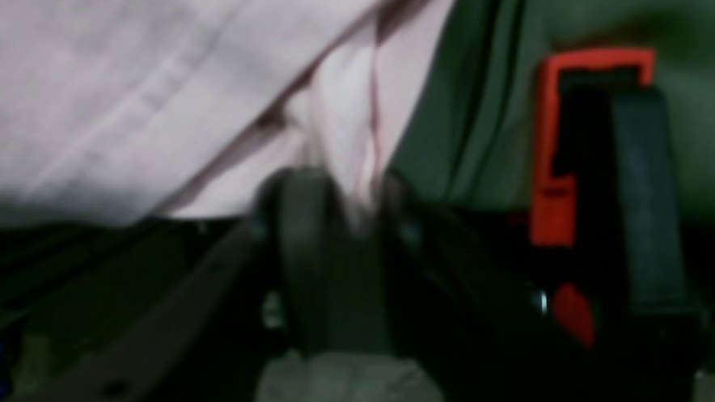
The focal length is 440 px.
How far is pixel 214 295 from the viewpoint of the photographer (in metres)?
0.07

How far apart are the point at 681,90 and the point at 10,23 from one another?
0.18 m

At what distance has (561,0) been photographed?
0.12m

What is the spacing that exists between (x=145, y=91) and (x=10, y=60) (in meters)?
0.04

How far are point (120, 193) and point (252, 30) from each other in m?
0.06

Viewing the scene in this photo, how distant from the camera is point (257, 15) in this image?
0.11 metres

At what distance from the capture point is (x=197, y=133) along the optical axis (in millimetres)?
122

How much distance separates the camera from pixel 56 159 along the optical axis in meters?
0.12

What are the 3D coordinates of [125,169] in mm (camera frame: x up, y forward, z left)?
(8, 123, 64)

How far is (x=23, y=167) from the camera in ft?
0.40

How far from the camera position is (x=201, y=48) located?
0.385ft

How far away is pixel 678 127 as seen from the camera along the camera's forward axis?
5.09 inches

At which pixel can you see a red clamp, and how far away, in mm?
(553, 215), 133 mm

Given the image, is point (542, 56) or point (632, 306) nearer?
point (632, 306)

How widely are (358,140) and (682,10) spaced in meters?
0.10

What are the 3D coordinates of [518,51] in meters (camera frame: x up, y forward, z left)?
(0.041, 0.126, -0.044)
